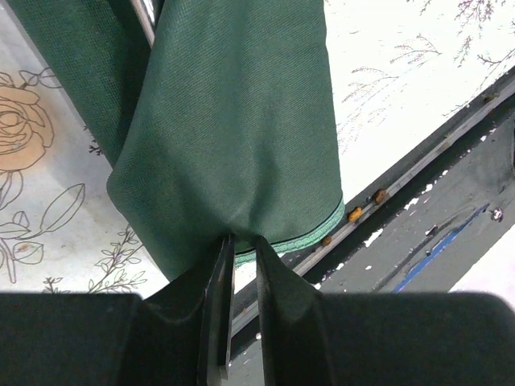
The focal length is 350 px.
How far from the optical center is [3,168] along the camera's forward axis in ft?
0.333

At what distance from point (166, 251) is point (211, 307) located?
58 millimetres

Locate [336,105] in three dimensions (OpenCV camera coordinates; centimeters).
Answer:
(3.7, -4.0, 16.2)

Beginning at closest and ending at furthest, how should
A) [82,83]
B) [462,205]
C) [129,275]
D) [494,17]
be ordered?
[82,83]
[129,275]
[494,17]
[462,205]

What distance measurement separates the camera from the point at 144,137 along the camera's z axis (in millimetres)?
106

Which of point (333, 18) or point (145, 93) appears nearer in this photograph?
point (145, 93)

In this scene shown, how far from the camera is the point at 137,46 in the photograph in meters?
0.106

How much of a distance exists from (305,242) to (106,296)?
12.6 cm

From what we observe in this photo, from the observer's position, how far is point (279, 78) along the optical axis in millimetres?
128

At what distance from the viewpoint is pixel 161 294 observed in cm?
8.3

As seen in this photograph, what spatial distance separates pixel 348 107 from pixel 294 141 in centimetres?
4.5

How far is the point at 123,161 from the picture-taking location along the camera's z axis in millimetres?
108

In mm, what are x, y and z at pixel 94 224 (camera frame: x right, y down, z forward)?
(-58, 11, 122)

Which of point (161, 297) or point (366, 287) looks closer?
point (161, 297)

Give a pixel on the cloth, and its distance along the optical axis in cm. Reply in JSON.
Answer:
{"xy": [234, 121], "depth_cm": 12.2}

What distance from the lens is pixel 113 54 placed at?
0.334ft

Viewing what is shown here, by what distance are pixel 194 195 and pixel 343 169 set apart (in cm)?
8.9

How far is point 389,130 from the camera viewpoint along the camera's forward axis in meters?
0.188
